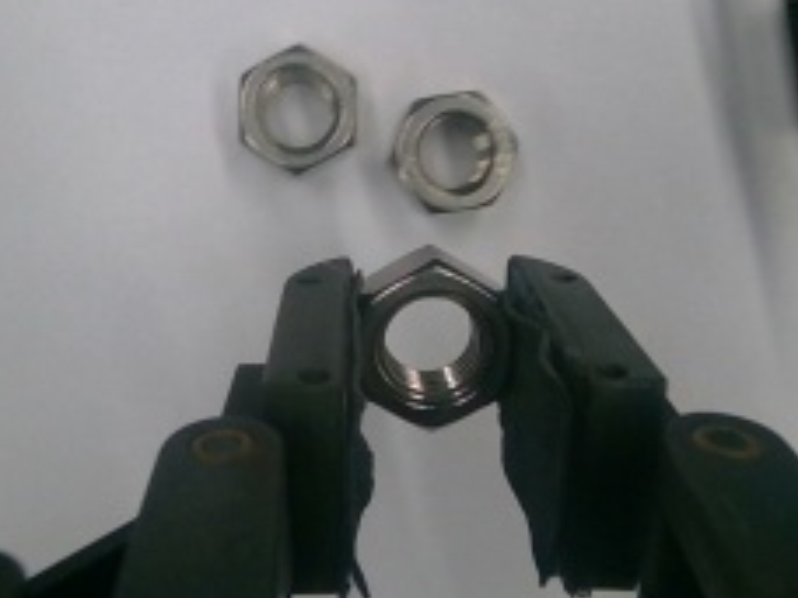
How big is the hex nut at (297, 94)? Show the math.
Actual size ≈ 2.2 cm
Edge pixels: (297, 47), (297, 173)
Size in the image = 173 - 47 = 126 px
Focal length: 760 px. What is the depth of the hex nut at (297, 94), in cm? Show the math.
Distance = focal length · actual size / size in the image = 760 · 2.2 / 126 = 13.3 cm
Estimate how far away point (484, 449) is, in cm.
15.3
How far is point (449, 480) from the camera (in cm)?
15.3
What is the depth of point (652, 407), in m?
0.073
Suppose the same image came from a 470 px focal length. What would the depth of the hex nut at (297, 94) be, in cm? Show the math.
Distance = focal length · actual size / size in the image = 470 · 2.2 / 126 = 8.2 cm
